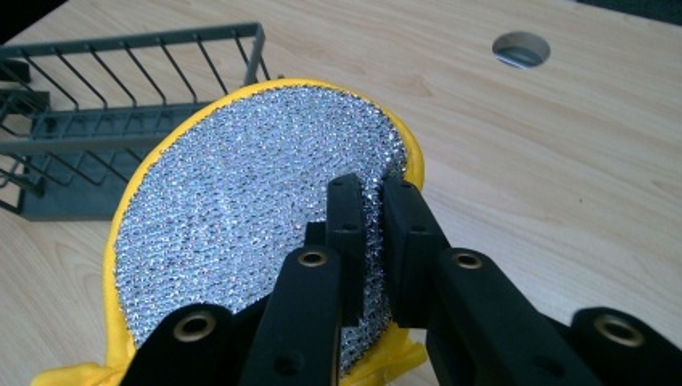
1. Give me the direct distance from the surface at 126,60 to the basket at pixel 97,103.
They're about 0.063 metres apart.
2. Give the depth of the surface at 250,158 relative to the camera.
Roughly 0.127 metres from the viewpoint.
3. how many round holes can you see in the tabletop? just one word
one
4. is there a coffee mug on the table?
no, there's no mug in view.
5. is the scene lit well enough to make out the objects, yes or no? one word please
yes
